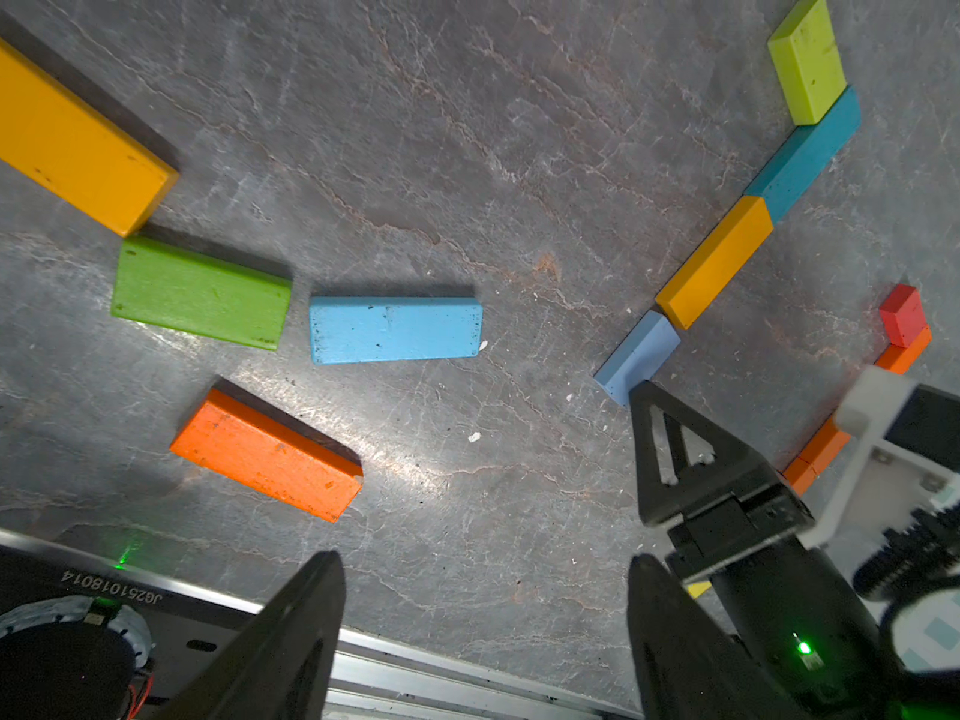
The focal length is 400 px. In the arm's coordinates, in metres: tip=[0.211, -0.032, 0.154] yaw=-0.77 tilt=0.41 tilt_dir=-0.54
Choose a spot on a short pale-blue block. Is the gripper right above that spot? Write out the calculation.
Short pale-blue block: at (636, 355)
Where the gripper would land: (382, 361)
Offset right in the picture ≈ 0.167 m
Offset up in the picture ≈ -0.022 m
Picture right, in the arm's axes = (cos(yaw), sin(yaw)) = (cos(-0.77), sin(-0.77)) = (0.718, -0.696)
Picture up, in the arm's axes = (-sin(yaw), cos(yaw)) = (0.696, 0.718)
Move = offset right · picture right + offset up · picture up = 0.167 · (0.718, -0.696) + (-0.022) · (0.696, 0.718) = (0.105, -0.132) m
Goal = tip + move = (0.211, -0.032) + (0.105, -0.132) = (0.316, -0.164) m
Distance to move = √(0.105² + (-0.132)²) = 0.169 m
Lined up (within 0.02 m)? 0.169 ≥ 0.02, so no
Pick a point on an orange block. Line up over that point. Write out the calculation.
Orange block: at (266, 461)
Where the gripper would land: (382, 361)
Offset right in the picture ≈ -0.062 m
Offset up in the picture ≈ -0.041 m
Picture right, in the arm's axes = (cos(yaw), sin(yaw)) = (cos(-0.77), sin(-0.77)) = (0.718, -0.696)
Picture up, in the arm's axes = (-sin(yaw), cos(yaw)) = (0.696, 0.718)
Move = offset right · picture right + offset up · picture up = -0.062 · (0.718, -0.696) + (-0.041) · (0.696, 0.718) = (-0.073, 0.014) m
Goal = tip + move = (0.211, -0.032) + (-0.073, 0.014) = (0.138, -0.018) m
Distance to move = √((-0.073)² + 0.014²) = 0.074 m
Lined up already (within 0.02 m)? 0.074 ≥ 0.02, so no
